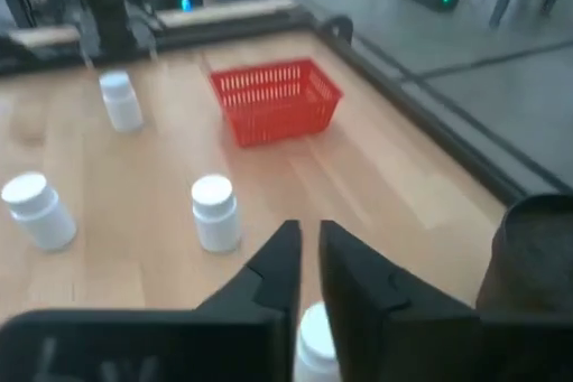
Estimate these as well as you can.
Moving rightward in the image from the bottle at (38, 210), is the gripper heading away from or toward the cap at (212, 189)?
toward
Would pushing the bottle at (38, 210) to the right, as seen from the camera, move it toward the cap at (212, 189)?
yes
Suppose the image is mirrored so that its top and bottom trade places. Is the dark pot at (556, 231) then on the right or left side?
right
